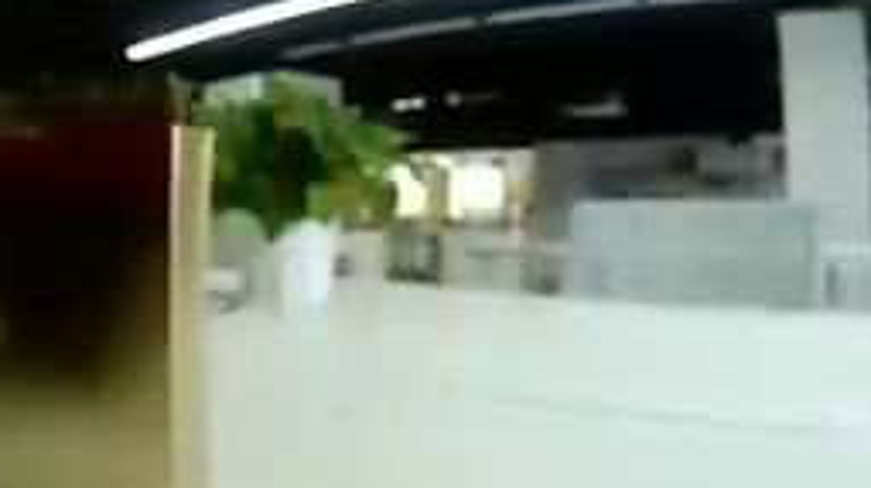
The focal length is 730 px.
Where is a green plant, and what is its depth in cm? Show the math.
Pixel: (302, 151)
Opposite edges: (296, 86), (316, 221)
Apparent size = sqrt((316 - 296)^2 + (221 - 86)^2) = 136 px
Real size: about 18.5 cm
Depth = focal length * real size / apparent size = 730 * 18.5 / 136 = 99.3 cm
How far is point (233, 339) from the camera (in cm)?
72.5
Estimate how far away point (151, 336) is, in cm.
23.0
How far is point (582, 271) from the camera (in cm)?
119.5
